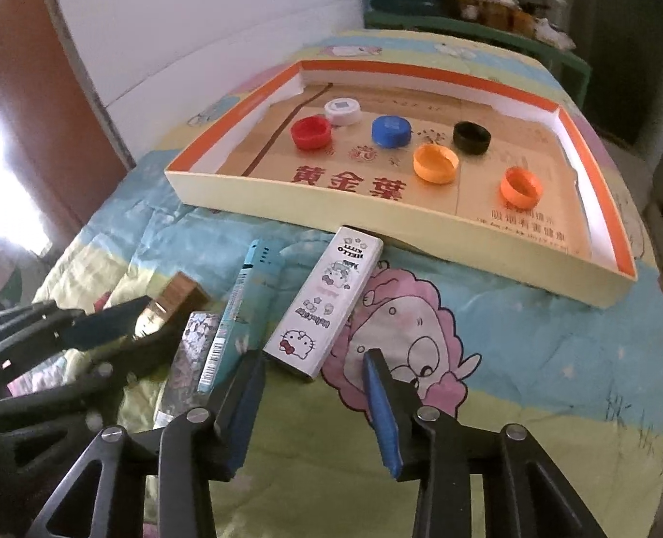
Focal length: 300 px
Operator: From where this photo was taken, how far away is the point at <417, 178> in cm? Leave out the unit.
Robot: 18.5
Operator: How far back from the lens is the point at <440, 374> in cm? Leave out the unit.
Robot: 11.8
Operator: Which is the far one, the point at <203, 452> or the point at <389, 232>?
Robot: point at <389, 232>
